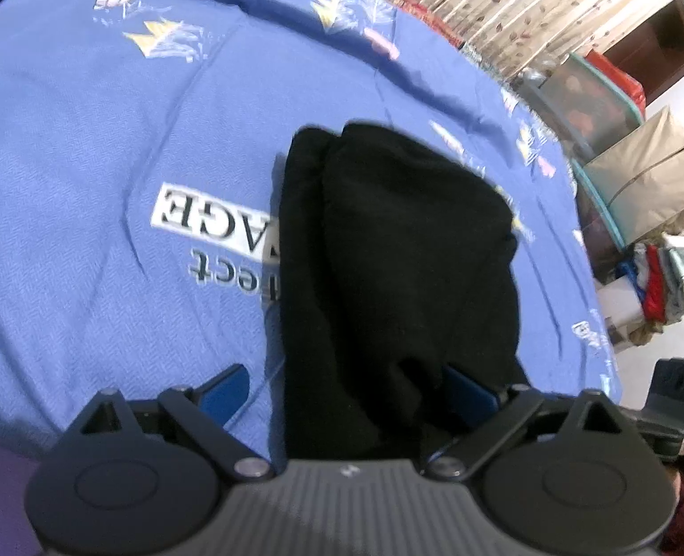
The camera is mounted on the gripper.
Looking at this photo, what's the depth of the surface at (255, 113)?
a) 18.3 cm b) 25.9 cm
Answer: b
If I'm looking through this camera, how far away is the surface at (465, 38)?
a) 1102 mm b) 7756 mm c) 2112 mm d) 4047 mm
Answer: a
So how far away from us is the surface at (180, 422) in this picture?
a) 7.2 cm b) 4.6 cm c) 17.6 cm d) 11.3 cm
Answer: a
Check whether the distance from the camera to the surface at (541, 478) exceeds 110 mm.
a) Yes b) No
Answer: b
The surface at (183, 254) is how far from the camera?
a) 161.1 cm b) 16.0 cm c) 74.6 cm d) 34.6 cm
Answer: b
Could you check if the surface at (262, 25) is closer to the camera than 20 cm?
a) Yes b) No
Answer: b
